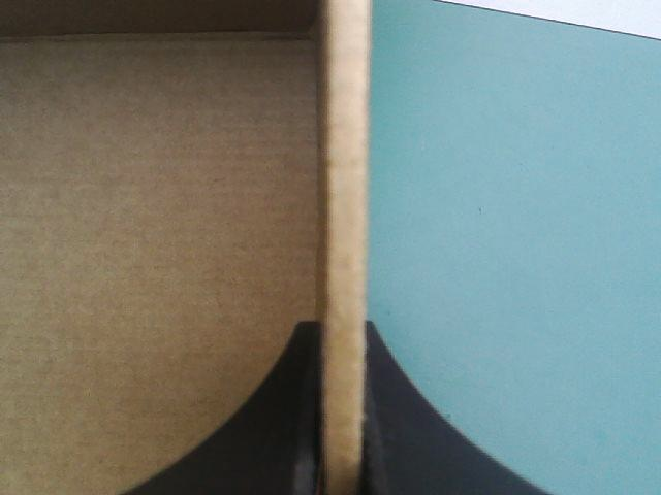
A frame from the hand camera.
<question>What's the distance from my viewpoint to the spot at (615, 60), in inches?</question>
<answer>around 18.8 in</answer>
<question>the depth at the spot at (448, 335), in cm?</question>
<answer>around 41.0 cm</answer>
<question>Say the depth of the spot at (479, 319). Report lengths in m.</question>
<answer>around 0.411 m</answer>
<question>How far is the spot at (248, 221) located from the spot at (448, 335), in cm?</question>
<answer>around 28.2 cm</answer>
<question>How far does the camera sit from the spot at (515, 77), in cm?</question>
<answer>around 48.4 cm</answer>
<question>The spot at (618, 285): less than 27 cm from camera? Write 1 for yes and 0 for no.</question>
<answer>0</answer>
